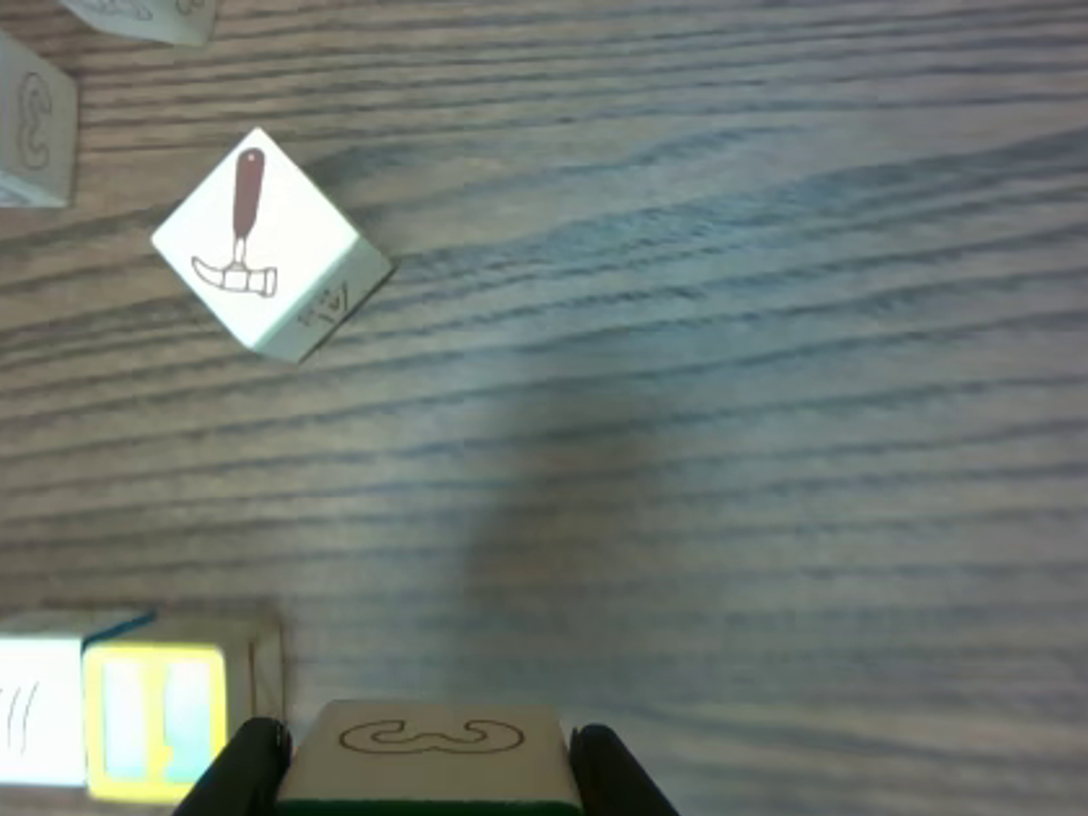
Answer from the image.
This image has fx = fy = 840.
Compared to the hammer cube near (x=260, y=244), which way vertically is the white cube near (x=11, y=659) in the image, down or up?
down
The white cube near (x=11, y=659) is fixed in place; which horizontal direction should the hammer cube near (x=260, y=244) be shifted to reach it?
left
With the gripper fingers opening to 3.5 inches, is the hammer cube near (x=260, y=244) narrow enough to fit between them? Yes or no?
yes
